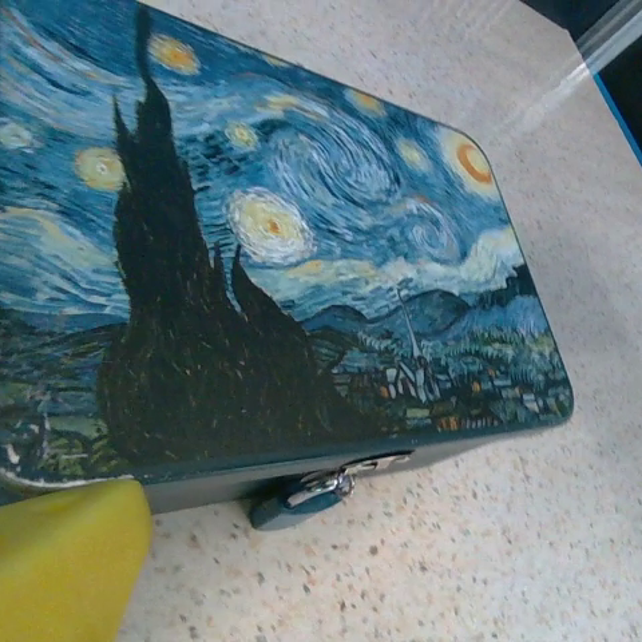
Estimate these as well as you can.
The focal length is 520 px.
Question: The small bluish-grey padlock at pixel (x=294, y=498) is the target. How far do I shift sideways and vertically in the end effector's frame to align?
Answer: 31 millimeters to the left, 41 millimeters down.

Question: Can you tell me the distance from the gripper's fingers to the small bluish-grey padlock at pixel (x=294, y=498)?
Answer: Roughly 66 millimeters.

